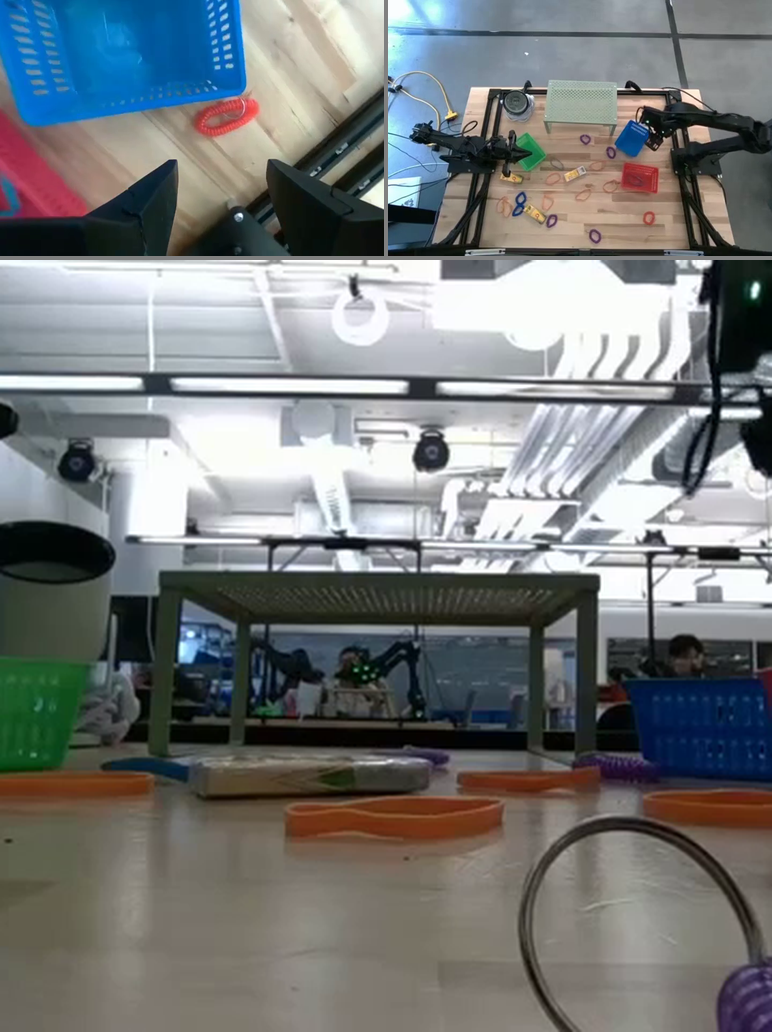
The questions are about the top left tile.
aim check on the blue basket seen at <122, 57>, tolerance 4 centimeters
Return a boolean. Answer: False
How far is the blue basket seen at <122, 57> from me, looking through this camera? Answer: 20.0 centimeters
